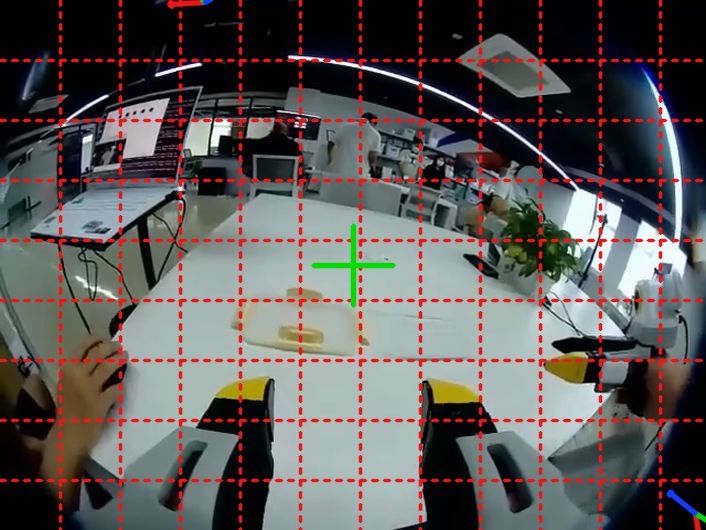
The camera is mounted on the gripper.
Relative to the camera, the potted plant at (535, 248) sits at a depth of 2.0 ft.
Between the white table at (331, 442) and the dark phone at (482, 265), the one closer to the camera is the white table.
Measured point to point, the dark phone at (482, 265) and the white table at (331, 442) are 2.7 ft apart.
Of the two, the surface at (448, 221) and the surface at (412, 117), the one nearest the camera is the surface at (448, 221).
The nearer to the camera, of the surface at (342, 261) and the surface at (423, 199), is the surface at (342, 261).
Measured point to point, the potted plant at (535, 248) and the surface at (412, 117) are 19.0 ft apart.
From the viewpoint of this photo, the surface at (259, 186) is 7.0 ft away.
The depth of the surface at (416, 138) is 16.8 ft.
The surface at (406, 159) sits 15.5 ft from the camera.
